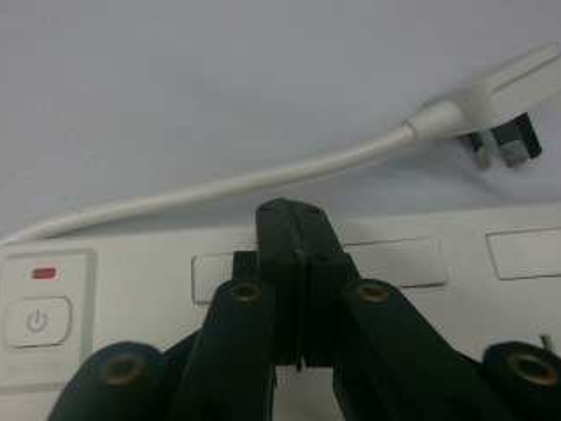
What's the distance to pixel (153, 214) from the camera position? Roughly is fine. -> about 14 centimetres
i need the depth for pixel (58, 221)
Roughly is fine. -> about 13 centimetres
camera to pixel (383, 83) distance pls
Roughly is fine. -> about 17 centimetres
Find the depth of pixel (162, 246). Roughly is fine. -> about 11 centimetres
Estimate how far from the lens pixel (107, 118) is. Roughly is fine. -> about 16 centimetres
